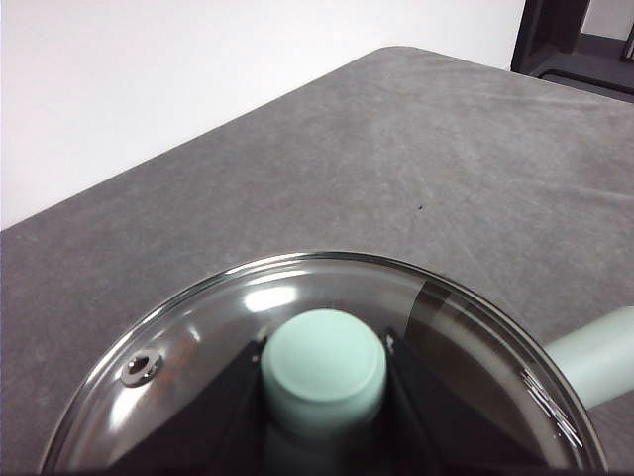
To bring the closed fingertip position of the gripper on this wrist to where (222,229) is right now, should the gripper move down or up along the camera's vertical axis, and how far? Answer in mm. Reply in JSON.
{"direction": "up", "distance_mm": 35}

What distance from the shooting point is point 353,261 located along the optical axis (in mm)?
192

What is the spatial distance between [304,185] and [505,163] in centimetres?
22.6

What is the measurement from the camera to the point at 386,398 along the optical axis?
0.317 ft

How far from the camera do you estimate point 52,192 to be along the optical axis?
457 millimetres

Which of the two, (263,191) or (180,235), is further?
(263,191)

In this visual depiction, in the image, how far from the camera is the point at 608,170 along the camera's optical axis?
1.600 feet

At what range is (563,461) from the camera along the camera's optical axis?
5.42 inches

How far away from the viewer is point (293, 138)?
55.1 cm

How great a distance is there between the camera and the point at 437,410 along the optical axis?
0.080 metres

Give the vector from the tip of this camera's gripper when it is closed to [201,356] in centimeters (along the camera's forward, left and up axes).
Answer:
(3.2, 4.5, -1.6)

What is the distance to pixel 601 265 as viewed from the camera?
1.254 feet

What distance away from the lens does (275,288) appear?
185 millimetres

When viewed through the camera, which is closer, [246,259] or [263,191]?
[246,259]

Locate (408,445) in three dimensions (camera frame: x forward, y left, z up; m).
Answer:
(0.083, -0.015, -0.038)

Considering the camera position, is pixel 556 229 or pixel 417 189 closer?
pixel 556 229

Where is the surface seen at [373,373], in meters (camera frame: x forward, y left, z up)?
(0.098, -0.011, -0.029)

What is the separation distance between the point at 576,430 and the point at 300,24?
0.600 m

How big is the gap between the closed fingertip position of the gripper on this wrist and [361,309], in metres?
0.053

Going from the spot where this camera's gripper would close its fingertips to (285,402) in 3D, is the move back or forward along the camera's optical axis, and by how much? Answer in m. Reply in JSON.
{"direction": "back", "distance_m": 0.038}

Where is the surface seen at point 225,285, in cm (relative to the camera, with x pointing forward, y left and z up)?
(18.1, 4.0, -1.9)

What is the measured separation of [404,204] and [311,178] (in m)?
0.105

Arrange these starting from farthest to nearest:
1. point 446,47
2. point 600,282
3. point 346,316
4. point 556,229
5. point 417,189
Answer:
1. point 446,47
2. point 417,189
3. point 556,229
4. point 600,282
5. point 346,316

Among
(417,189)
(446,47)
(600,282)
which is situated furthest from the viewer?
(446,47)

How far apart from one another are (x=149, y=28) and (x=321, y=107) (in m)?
0.234

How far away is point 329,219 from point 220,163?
6.34 inches

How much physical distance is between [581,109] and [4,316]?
674 mm
